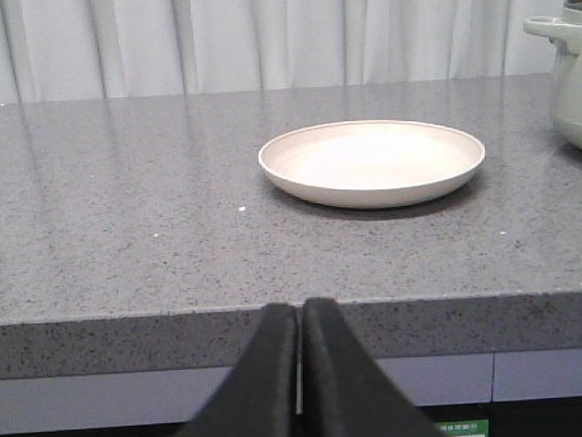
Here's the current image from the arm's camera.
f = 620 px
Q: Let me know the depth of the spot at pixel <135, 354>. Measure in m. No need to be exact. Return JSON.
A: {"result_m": 0.39}
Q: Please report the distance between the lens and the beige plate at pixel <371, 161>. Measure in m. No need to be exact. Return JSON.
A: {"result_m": 0.59}
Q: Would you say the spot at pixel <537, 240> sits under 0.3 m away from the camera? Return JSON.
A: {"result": false}
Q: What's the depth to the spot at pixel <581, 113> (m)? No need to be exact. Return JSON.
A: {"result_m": 0.54}
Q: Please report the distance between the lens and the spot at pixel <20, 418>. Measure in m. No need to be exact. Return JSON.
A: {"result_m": 0.41}
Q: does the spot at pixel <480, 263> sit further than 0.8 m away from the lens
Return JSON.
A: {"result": false}
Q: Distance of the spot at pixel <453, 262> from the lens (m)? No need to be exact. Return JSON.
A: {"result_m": 0.41}
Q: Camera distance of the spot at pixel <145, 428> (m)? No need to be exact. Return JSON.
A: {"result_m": 0.42}
